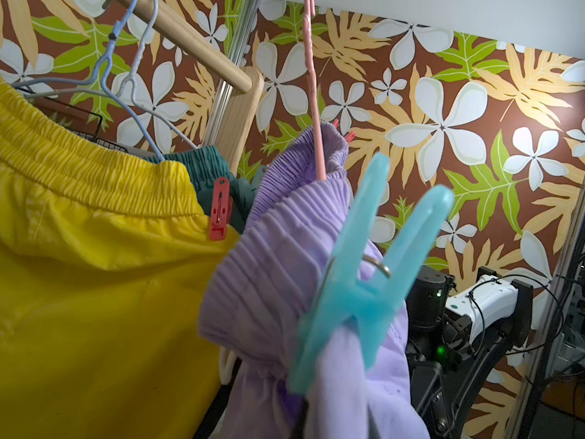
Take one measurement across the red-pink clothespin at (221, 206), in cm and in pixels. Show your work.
Physical size ≈ 5.6 cm
Endpoints: (217, 241), (225, 177)
Size in pixels = sqrt((225 - 217)^2 + (241 - 177)^2) = 64 px
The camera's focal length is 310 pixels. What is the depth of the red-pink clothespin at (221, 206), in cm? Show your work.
Depth = focal length * physical size / size in pixels = 310 * 5.6 / 64 = 27.1 cm
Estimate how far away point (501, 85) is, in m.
0.801
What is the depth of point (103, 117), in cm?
63.5
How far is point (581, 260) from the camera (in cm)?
71.3
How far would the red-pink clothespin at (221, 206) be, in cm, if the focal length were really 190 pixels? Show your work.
Depth = focal length * physical size / size in pixels = 190 * 5.6 / 64 = 16.6 cm
